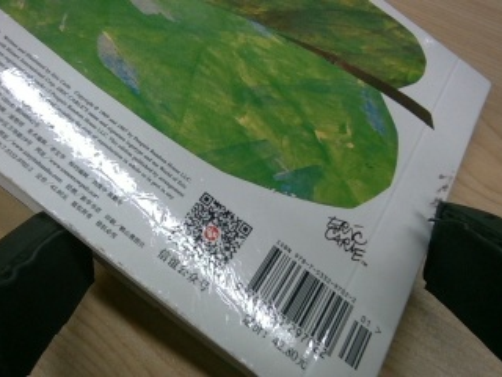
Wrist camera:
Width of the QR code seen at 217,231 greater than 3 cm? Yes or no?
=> no
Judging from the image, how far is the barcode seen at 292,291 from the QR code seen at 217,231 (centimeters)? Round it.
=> 2 cm
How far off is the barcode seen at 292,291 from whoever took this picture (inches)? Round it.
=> 3 in
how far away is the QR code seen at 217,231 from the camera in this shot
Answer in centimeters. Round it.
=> 8 cm
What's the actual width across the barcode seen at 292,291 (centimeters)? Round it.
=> 1 cm
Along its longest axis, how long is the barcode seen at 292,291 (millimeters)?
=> 21 mm
